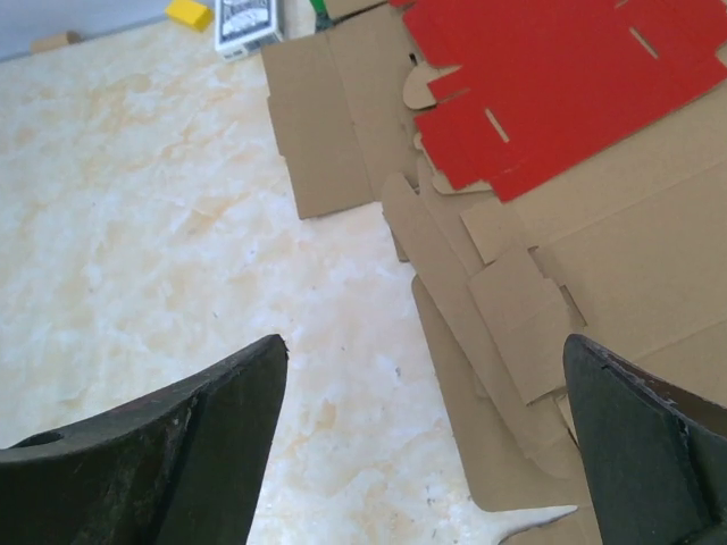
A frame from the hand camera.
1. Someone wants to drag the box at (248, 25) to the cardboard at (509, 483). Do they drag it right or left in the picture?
right
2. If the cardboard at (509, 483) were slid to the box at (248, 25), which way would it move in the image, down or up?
up
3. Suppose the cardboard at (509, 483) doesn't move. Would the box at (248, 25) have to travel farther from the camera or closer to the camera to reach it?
closer
